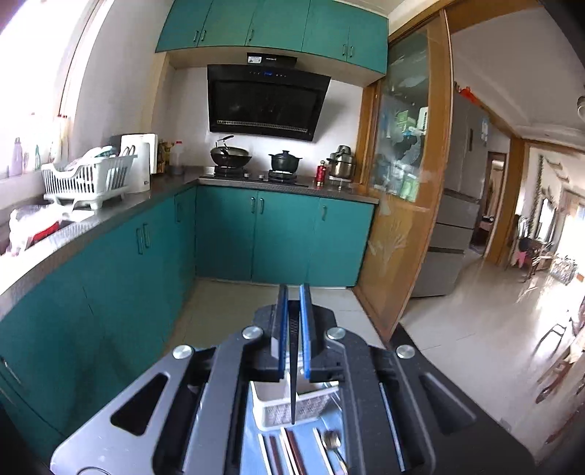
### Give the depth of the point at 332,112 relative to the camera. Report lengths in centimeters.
180 cm

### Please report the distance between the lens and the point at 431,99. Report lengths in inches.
37 in

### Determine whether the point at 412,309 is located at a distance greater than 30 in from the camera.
yes

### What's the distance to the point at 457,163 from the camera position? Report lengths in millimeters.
1346 mm

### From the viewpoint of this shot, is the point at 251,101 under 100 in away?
yes

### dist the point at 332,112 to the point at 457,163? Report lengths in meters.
1.17 m

